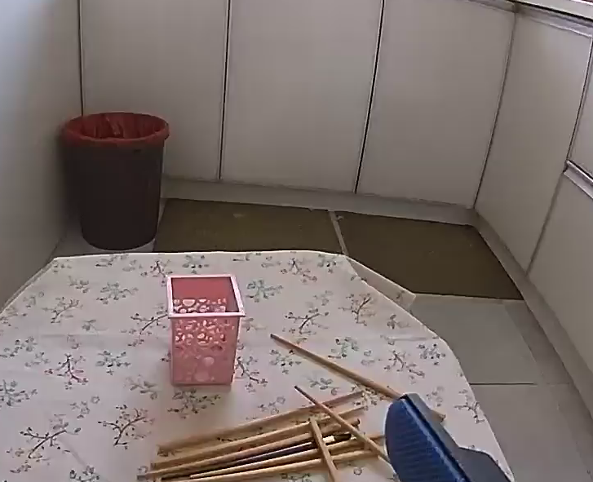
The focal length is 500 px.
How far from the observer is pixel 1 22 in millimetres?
740

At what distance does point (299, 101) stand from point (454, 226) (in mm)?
656

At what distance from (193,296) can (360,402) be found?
22.6cm

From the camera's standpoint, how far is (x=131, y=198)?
3.814ft

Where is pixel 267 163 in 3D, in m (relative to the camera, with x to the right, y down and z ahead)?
(-0.081, -0.222, 1.437)

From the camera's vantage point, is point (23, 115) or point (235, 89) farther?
point (235, 89)

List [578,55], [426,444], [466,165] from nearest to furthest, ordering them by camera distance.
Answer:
1. [426,444]
2. [578,55]
3. [466,165]

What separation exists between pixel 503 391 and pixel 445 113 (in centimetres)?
79.3

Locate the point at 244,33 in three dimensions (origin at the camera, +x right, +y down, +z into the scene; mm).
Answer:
(-117, -543, 1236)

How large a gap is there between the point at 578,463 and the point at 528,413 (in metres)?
0.160

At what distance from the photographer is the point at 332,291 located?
722 millimetres

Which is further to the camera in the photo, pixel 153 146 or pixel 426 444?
pixel 153 146

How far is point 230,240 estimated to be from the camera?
1.327 metres

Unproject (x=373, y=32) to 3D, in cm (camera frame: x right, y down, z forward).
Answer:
(22.5, -55.3, 126.5)

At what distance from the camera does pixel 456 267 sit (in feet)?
4.541

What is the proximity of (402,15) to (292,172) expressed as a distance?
0.553 m

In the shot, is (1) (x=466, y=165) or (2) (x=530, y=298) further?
(1) (x=466, y=165)

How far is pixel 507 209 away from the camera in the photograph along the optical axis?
1358 mm

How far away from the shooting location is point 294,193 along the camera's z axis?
59.25 inches

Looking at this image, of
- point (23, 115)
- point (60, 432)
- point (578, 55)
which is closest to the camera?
point (60, 432)

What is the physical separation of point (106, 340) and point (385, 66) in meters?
1.070

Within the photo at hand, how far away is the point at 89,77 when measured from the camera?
124.7 cm

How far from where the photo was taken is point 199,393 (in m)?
0.524
